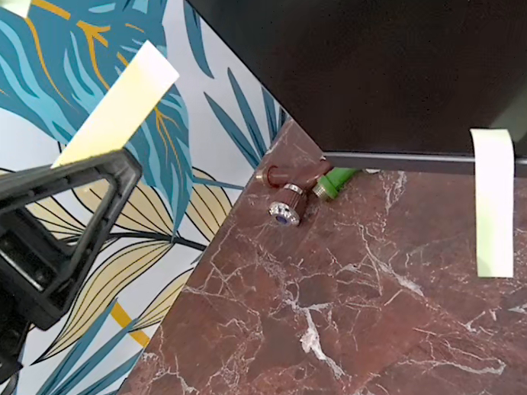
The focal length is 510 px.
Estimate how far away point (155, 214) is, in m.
0.681
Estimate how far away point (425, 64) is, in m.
0.232
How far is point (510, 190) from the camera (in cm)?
26.5
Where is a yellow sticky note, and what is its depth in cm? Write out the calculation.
Location: (147, 78)
Edges: (83, 159), (163, 57)
Size in the image = sqrt((163 - 83)^2 + (159 - 57)^2) = 130 px
Physical size ≈ 6.1 cm
Distance = focal length * physical size / size in the image = 510 * 6.1 / 130 = 23.9 cm
